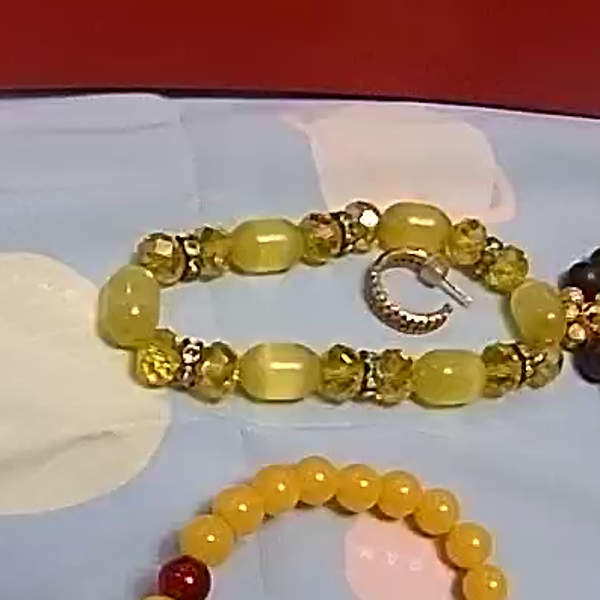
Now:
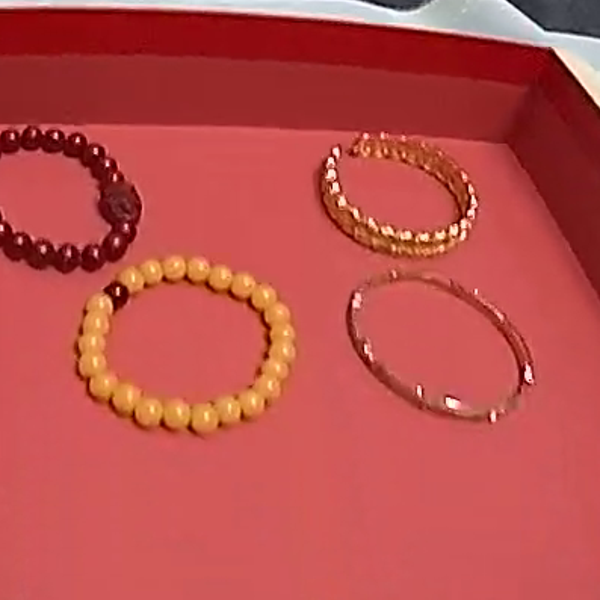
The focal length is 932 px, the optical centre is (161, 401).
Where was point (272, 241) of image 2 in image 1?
out of view
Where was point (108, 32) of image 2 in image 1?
out of view
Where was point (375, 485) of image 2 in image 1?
out of view
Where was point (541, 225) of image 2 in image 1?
out of view
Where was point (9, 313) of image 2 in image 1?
out of view
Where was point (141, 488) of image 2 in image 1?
out of view
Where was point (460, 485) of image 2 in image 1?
out of view
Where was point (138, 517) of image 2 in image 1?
out of view
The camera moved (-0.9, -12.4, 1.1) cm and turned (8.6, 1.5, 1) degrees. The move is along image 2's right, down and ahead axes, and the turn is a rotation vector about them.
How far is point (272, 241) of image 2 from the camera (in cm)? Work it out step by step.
Same point in image 1: out of view, so can't triangulate
Depth by eye ≈ 29.7 cm
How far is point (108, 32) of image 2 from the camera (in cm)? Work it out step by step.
Same point in image 1: out of view, so can't triangulate
Depth by eye ≈ 29.4 cm
